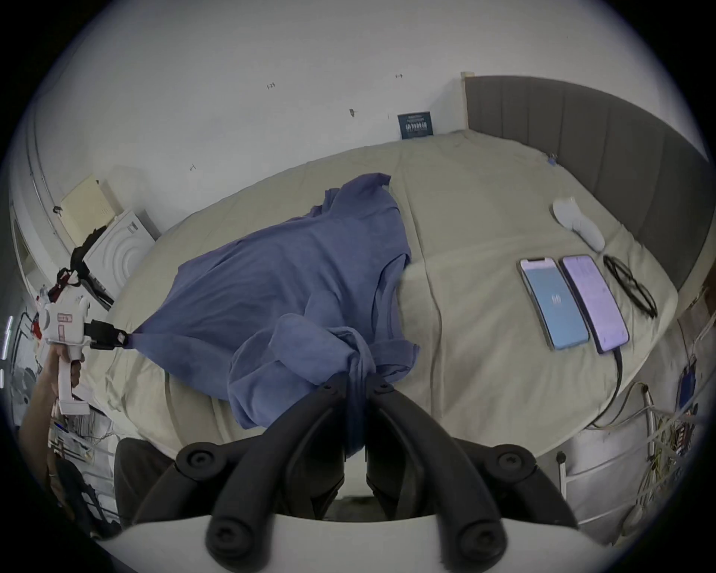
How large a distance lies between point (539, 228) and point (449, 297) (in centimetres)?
24.0

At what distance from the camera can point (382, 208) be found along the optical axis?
0.357 m

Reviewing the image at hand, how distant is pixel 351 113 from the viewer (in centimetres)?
82.4

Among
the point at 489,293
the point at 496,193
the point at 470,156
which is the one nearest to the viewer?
the point at 489,293

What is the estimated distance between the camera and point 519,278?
23.8cm

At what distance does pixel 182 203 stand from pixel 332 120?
111.0 cm

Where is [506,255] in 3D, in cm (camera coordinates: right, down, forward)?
(22.2, -4.6, 26.5)

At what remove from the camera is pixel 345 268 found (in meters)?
0.280

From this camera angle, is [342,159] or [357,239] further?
[342,159]

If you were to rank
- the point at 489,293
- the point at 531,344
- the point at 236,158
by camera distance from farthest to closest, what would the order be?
the point at 236,158 → the point at 489,293 → the point at 531,344

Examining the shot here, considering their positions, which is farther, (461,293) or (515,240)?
(515,240)

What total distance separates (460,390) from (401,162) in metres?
0.620

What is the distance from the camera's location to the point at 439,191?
408 mm

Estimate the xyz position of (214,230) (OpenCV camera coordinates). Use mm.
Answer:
(-501, -195, 613)

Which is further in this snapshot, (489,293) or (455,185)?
(455,185)

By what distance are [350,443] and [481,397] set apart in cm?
15.2

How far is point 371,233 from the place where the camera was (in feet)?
1.058

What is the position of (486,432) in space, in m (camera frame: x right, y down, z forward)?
(0.119, 0.136, 0.143)

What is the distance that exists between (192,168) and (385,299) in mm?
1428

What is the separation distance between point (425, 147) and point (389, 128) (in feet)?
1.328

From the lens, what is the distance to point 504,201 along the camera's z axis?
13.23 inches

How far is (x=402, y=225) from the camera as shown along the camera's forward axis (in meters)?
0.327

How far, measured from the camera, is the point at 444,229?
0.327 meters
